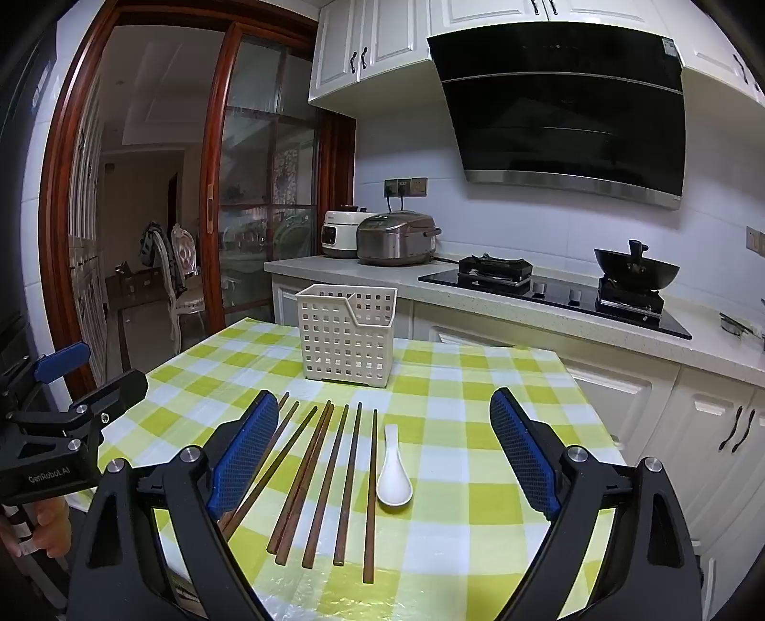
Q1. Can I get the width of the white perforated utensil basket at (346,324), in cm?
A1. About 14.8 centimeters, judging by the image.

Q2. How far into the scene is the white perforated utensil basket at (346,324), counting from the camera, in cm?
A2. 44.0 centimeters or so.

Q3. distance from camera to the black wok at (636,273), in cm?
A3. It's 56.3 centimeters away.

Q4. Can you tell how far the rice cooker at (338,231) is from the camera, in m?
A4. Estimated at 1.291 meters.

